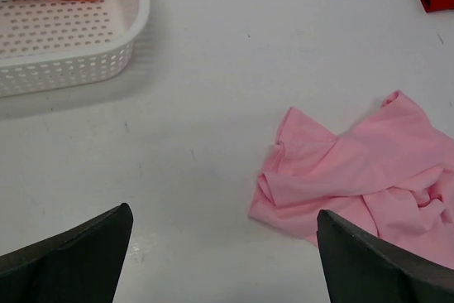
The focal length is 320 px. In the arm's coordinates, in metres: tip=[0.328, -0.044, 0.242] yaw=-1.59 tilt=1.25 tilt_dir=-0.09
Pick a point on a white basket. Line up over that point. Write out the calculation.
White basket: at (34, 44)
Going straight down, the gripper lands at: (185, 264)
Error right in the picture ≈ -0.203 m
Error up in the picture ≈ 0.249 m
Picture right, in the arm's axes = (cos(yaw), sin(yaw)) = (cos(-1.59), sin(-1.59)) = (-0.019, -1.000)
Picture up, in the arm's axes = (-sin(yaw), cos(yaw)) = (1.000, -0.019)
Move = error right × picture right + error up × picture up = -0.203 × (-0.019, -1.000) + 0.249 × (1.000, -0.019) = (0.253, 0.198) m
Target = tip + move = (0.328, -0.044) + (0.253, 0.198) = (0.581, 0.154) m
Length of the move = √(0.253² + 0.198²) = 0.321 m
Lined up to begin with (within 0.02 m)? 0.321 ≥ 0.02, so no
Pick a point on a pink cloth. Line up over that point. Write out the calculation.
Pink cloth: at (394, 176)
Going straight down, the gripper lands at: (185, 264)
Error right in the picture ≈ 0.252 m
Error up in the picture ≈ 0.113 m
Picture right, in the arm's axes = (cos(yaw), sin(yaw)) = (cos(-1.59), sin(-1.59)) = (-0.019, -1.000)
Picture up, in the arm's axes = (-sin(yaw), cos(yaw)) = (1.000, -0.019)
Move = error right × picture right + error up × picture up = 0.252 × (-0.019, -1.000) + 0.113 × (1.000, -0.019) = (0.108, -0.254) m
Target = tip + move = (0.328, -0.044) + (0.108, -0.254) = (0.436, -0.298) m
Length of the move = √(0.108² + (-0.254)²) = 0.276 m
Lined up to begin with (within 0.02 m)? 0.276 ≥ 0.02, so no
